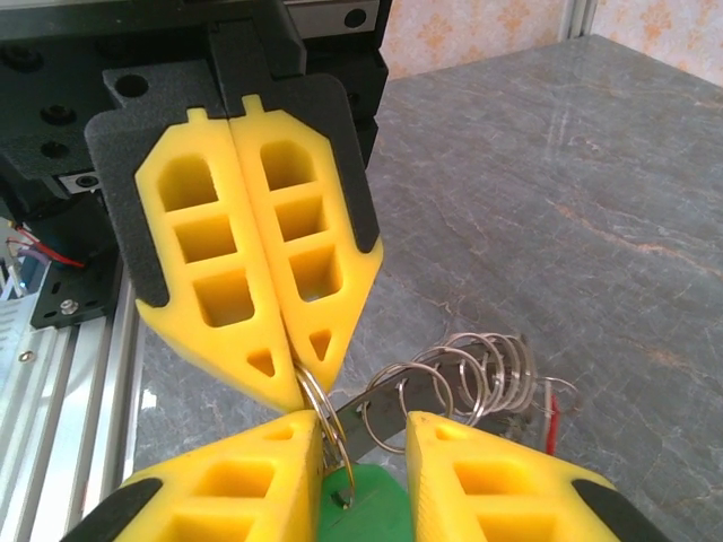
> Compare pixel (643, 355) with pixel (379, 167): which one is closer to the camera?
pixel (643, 355)
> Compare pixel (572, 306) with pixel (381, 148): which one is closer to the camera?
pixel (572, 306)
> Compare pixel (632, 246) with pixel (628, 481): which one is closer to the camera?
pixel (628, 481)
